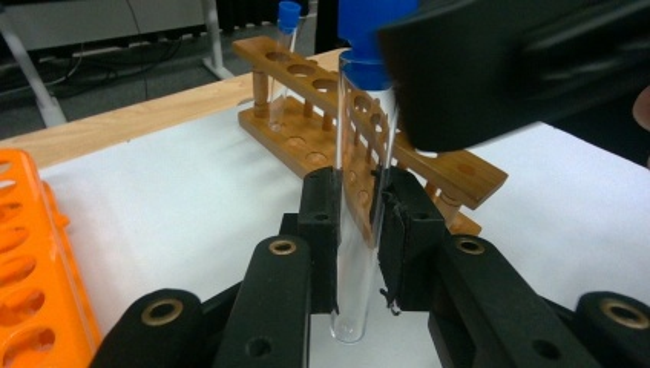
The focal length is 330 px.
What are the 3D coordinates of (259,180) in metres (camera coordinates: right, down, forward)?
(-0.057, -0.004, 0.289)

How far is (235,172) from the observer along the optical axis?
11.56 inches

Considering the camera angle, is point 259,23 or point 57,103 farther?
point 259,23

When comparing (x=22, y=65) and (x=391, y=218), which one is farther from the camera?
(x=22, y=65)

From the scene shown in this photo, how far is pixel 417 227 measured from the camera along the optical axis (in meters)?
0.073

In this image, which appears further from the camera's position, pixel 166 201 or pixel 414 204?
pixel 166 201

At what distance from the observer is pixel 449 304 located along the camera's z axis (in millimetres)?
71

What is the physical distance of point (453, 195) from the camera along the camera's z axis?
181mm

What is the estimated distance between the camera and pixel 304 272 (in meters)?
0.063

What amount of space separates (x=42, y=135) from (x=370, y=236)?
0.399 meters

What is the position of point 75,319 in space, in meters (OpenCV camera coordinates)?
(-0.111, 0.060, 0.147)

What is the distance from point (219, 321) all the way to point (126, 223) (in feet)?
0.708

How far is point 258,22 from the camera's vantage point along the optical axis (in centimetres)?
228.2

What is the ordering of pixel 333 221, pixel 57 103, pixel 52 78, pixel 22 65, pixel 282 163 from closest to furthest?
pixel 333 221, pixel 282 163, pixel 22 65, pixel 57 103, pixel 52 78

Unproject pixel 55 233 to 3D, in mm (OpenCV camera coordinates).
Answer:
(-149, 27, 182)

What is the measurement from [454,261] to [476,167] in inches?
5.47

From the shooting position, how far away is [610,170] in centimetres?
34.6

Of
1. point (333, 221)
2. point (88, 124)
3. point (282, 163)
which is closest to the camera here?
point (333, 221)

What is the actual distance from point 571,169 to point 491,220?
0.140 m

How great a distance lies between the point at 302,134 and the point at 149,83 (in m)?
1.611

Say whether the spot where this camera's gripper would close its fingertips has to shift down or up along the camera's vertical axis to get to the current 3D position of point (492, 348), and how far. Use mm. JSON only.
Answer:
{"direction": "down", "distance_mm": 17}

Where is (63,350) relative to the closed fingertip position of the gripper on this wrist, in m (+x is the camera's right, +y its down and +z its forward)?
(-0.117, 0.061, 0.022)

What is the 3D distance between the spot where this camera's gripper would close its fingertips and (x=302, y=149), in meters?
0.196

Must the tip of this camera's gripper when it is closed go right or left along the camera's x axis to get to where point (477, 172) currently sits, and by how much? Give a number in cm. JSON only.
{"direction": "right", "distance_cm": 7.6}

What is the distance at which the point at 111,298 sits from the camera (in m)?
0.202

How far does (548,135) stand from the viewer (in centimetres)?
38.7

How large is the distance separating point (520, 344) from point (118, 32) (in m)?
1.746
